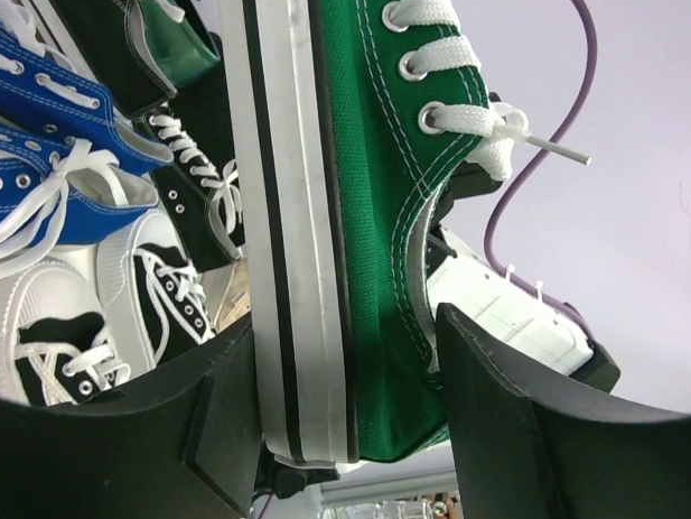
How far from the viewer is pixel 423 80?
0.130 meters

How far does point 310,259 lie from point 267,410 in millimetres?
47

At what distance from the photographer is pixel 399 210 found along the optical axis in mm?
135

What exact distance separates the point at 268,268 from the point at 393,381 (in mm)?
56

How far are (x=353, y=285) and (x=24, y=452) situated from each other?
0.298ft

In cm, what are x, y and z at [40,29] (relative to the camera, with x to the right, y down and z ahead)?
(-26.8, -20.2, 38.4)

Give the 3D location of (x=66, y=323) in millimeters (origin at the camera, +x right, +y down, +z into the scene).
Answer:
(-196, 45, 307)

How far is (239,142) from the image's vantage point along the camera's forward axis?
119 mm

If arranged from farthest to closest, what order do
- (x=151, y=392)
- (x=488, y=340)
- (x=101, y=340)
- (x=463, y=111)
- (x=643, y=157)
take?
(x=643, y=157) > (x=101, y=340) > (x=463, y=111) > (x=488, y=340) > (x=151, y=392)

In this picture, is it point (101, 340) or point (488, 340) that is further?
point (101, 340)

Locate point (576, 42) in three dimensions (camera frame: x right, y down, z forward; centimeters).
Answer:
(35.3, -33.2, 65.6)

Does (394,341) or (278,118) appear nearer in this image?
(278,118)

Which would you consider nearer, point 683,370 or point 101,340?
point 101,340

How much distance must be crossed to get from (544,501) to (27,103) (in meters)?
0.387

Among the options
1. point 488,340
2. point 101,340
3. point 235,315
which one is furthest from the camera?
point 235,315

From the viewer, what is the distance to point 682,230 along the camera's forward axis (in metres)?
0.684

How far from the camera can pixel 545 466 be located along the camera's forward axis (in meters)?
0.061

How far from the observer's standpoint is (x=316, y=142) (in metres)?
0.117

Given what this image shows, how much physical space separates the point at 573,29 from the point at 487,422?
2.470 feet

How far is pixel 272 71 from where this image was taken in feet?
0.373

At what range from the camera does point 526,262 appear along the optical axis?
0.730m

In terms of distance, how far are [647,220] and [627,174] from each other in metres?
0.082

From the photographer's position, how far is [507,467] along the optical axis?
76mm
